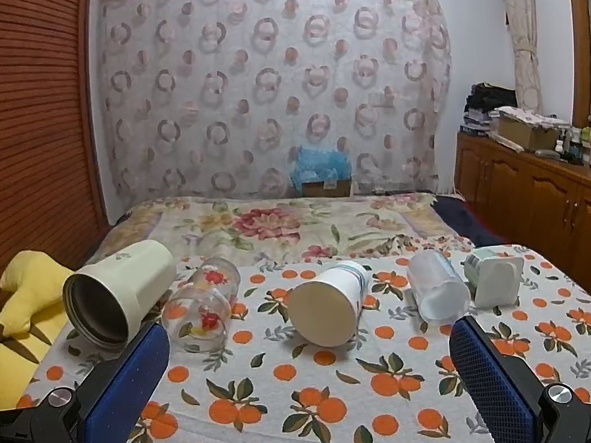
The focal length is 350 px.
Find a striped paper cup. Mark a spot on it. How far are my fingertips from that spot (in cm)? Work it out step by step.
Where the fingertips would meet: pixel (310, 314), depth ≈ 13.1 cm
Striped paper cup: pixel (332, 304), depth ≈ 31.3 cm
Ahead = object depth - fingertip depth = 31.3 - 13.1 = 18.2 cm
Right of the fingertips ≈ 1.9 cm
Down from the fingertips ≈ 3.8 cm
Distance = √(ahead² + right² + down²) = √(18.2² + 1.9² + 3.8²) = 18.7 cm
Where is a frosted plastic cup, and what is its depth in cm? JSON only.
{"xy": [436, 292], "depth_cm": 35.2}
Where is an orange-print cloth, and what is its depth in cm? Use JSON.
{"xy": [312, 434], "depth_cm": 23.3}
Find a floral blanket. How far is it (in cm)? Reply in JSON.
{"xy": [283, 230], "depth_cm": 127.8}
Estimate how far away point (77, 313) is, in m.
0.308
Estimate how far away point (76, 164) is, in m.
1.048
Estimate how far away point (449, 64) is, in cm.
205.4
